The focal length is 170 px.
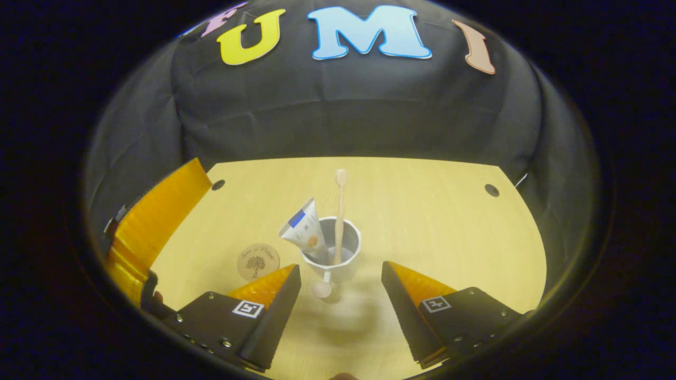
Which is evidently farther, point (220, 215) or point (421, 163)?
point (421, 163)

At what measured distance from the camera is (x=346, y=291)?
0.237 metres

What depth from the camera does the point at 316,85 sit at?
45.5 cm

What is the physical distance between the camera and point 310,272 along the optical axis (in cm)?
26.7

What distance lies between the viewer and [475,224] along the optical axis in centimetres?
29.9

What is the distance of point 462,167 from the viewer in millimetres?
472

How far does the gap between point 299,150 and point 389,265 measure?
62.4 centimetres

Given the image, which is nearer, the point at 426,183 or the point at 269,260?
the point at 269,260

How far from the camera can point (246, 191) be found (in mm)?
444

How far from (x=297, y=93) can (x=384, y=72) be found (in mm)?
307

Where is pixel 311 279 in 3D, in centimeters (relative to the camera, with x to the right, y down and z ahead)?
(-4.8, 16.7, 25.7)

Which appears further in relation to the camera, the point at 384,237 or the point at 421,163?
the point at 421,163

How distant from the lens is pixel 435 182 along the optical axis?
0.423 metres

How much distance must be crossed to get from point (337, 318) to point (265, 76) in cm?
80.7

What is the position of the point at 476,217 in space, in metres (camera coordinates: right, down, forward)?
(0.340, 0.064, 0.313)

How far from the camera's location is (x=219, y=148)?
0.672 m

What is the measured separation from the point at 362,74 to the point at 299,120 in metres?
0.295

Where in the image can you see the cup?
(335,259)

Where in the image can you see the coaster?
[258, 261]
